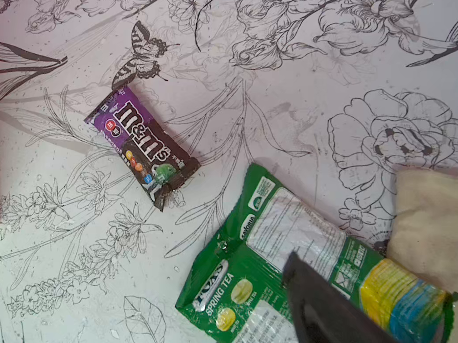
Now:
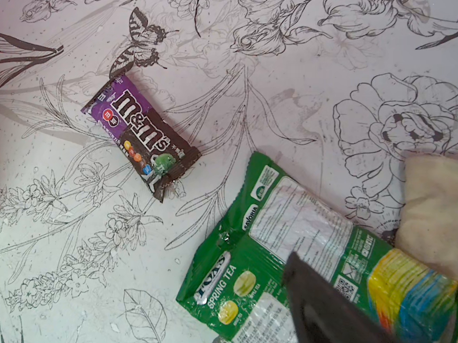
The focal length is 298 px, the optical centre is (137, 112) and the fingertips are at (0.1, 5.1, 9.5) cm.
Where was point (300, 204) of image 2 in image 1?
[295, 214]
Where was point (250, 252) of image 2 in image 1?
[247, 261]
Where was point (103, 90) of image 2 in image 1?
[106, 100]
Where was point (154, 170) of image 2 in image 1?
[155, 179]
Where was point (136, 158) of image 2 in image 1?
[137, 167]
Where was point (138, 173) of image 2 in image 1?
[139, 182]
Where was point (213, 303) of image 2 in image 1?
[211, 310]
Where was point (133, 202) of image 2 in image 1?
[134, 211]
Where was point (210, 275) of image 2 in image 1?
[208, 283]
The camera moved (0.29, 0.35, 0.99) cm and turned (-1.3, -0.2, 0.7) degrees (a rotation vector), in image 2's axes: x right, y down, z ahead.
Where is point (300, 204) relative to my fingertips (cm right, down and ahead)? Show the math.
In image 1: (295, 214)
Lens distortion: small
Corrected for the turn = (295, 214) rotated by (1.3, 0.2, -0.7) degrees = (296, 205)
Shift in x = 296 − 300 = -4 px, too small to triangulate
Depth ≈ 23.2 cm
Right of the camera ≈ 12.7 cm
Down from the camera ≈ 6.7 cm
From the fingertips = (right, down, depth) − fingertips = (12.7, 6.7, 23.2) − (0.1, 5.1, 9.5) = (12.6, 1.6, 13.7) cm
Is that point where the fingertips would close? no
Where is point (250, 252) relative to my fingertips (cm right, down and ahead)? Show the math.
In image 1: (247, 261)
Lens distortion: small
Corrected for the turn = (247, 261) rotated by (1.3, 0.2, -0.7) degrees = (249, 251)
Shift in x = 249 − 250 = -1 px, too small to triangulate
Depth ≈ 22.7 cm
Right of the camera ≈ 8.7 cm
Down from the camera ≈ 10.0 cm
From the fingertips = (right, down, depth) − fingertips = (8.7, 10.0, 22.7) − (0.1, 5.1, 9.5) = (8.6, 4.9, 13.2) cm
Is that point where the fingertips would close? no
